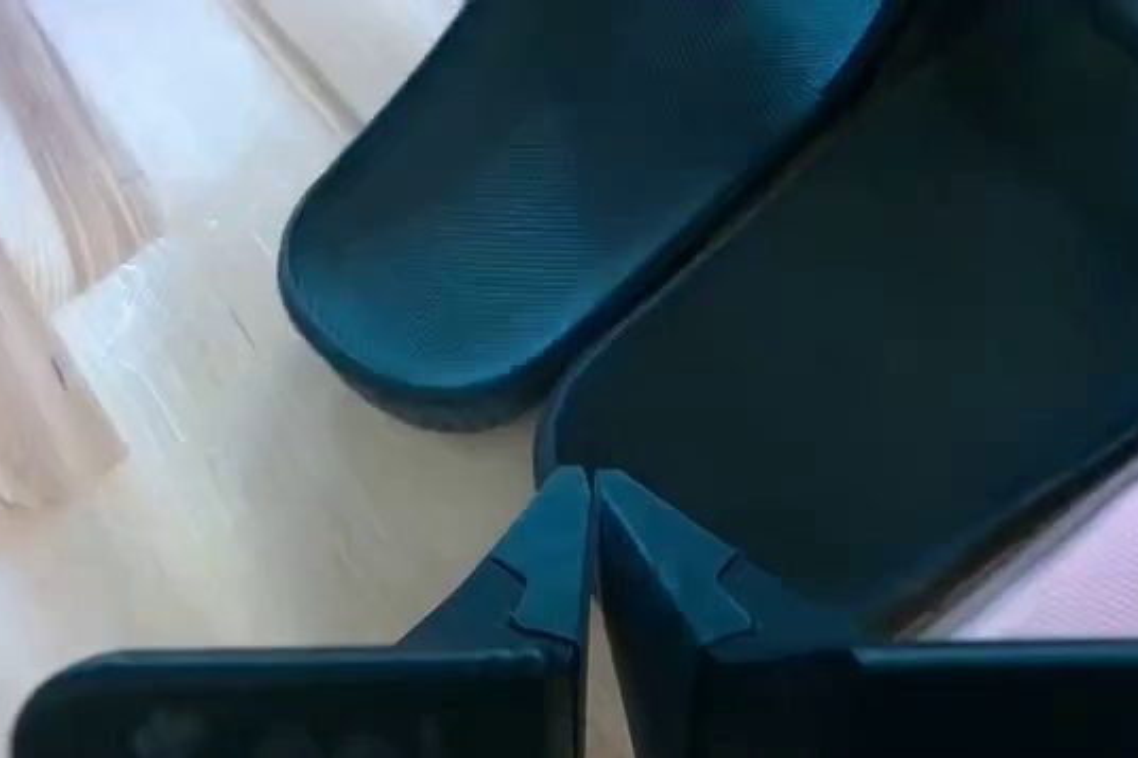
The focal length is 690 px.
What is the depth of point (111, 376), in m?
0.182
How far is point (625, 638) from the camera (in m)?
0.084
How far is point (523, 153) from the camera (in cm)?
15.5
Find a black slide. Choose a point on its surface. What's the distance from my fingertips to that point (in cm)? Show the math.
Where the fingertips would meet: at (607, 499), depth ≈ 10.9 cm
Black slide: at (937, 338), depth ≈ 13.9 cm
Ahead = object depth − fingertip depth = 13.9 − 10.9 = 3.0 cm
Right of the fingertips ≈ 7.0 cm
Down from the fingertips ≈ -2.7 cm
Distance = √(ahead² + right² + down²) = √(3.0² + 7.0² + (-2.7)²) = 8.1 cm
